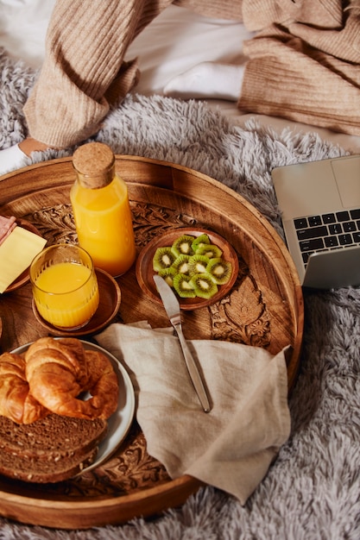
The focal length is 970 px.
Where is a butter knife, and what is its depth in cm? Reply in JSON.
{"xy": [178, 328], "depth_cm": 129.3}
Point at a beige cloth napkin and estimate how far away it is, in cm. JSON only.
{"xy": [182, 417], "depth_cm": 120.6}
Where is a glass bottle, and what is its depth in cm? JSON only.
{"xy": [103, 210], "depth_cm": 130.1}
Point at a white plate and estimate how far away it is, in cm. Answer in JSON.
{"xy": [118, 416], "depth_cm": 121.6}
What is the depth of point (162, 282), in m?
1.330
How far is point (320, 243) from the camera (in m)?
1.441
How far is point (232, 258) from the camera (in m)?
1.377
